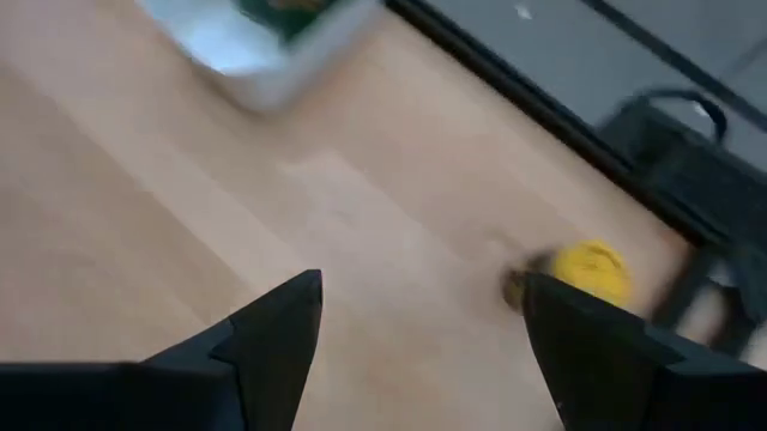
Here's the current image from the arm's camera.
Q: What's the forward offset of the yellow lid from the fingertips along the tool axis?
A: About 5.1 in.
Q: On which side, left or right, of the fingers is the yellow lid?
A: Right.
